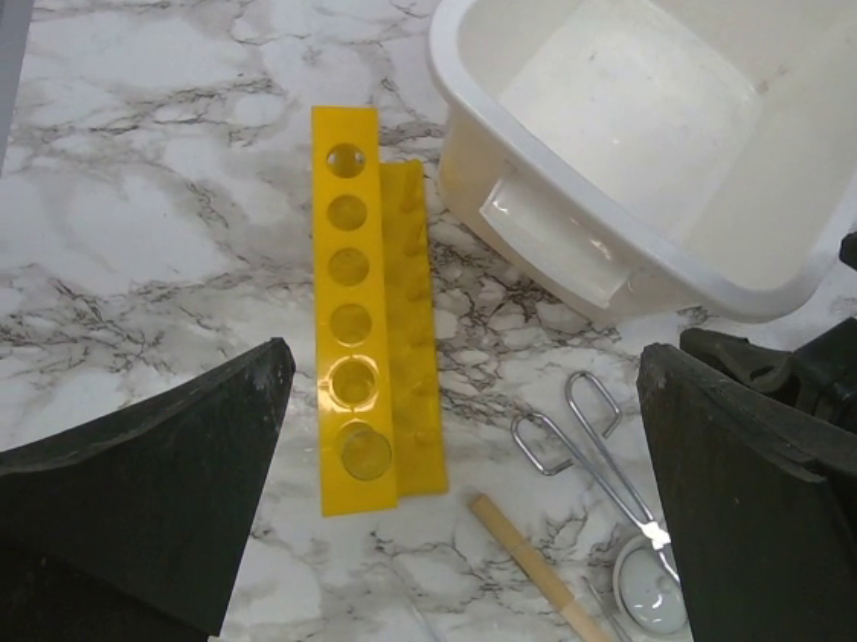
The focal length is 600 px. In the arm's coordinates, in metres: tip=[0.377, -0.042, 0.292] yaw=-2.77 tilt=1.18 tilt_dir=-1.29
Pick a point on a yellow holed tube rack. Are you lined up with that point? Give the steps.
Yellow holed tube rack: at (381, 444)
Where the gripper would land if lowered vertically: (391, 423)
Gap right in the image ≈ -0.010 m
Gap up in the image ≈ -0.015 m
Image right, in the arm's axes = (cos(yaw), sin(yaw)) = (cos(-2.77), sin(-2.77)) = (-0.932, -0.363)
Image up, in the arm's axes = (-sin(yaw), cos(yaw)) = (0.363, -0.932)
Move = gap right × image right + gap up × image up = -0.010 × (-0.932, -0.363) + (-0.015) × (0.363, -0.932) = (0.004, 0.018) m
Goal = tip + move = (0.377, -0.042) + (0.004, 0.018) = (0.381, -0.024) m
Length of the move = √(0.004² + 0.018²) = 0.018 m
Lined up (within 0.02 m)? 0.018 < 0.02, so yes
